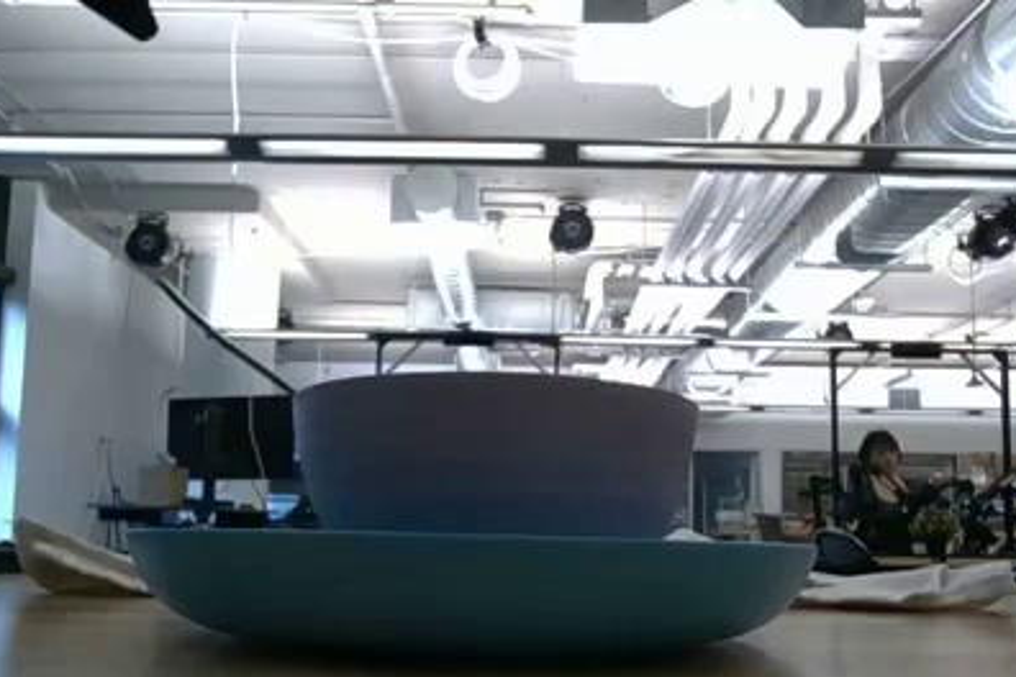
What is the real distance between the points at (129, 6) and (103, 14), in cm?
1.7
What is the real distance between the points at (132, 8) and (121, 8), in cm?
0.6
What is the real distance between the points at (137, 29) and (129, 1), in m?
0.014
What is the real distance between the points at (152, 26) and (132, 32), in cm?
1.1
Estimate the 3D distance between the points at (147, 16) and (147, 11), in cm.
0.3
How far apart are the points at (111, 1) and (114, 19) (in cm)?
1.2
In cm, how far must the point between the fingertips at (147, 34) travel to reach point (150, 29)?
0.5
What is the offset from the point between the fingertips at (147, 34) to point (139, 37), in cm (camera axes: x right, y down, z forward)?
-0.3, 0.3, -0.3
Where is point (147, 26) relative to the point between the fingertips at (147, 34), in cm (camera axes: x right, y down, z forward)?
0.2, -0.2, -0.5
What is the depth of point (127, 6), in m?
0.458
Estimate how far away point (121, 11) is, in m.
0.458
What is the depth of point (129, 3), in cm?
45.9
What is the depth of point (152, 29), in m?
0.471
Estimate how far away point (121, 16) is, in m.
0.462
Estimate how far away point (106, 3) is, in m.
0.456
